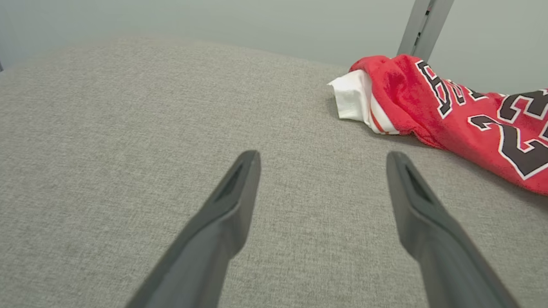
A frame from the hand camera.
Q: how much further is the point at (20, 104) than the point at (97, 291) from the cam
Use millimeters. Answer in JSON.
A: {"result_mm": 114}
Q: How far from the point at (319, 225) is the point at (20, 104)? Use millimeters. Answer in JSON.
A: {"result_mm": 273}
Q: At what distance from the camera does the point at (319, 225) appear? Use millimeters. Answer in JSON.
A: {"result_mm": 207}
Q: What is the direct line distance between the point at (297, 141) and the point at (478, 186)? Use millimeters. Answer in JSON.
A: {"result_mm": 158}
Q: The point at (489, 278) is how far from the camera? Use millimeters. Answer in JSON.
A: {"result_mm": 58}
Q: What's the range from the camera to the point at (515, 128)? Use millimeters. Answer in JSON.
A: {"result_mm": 252}
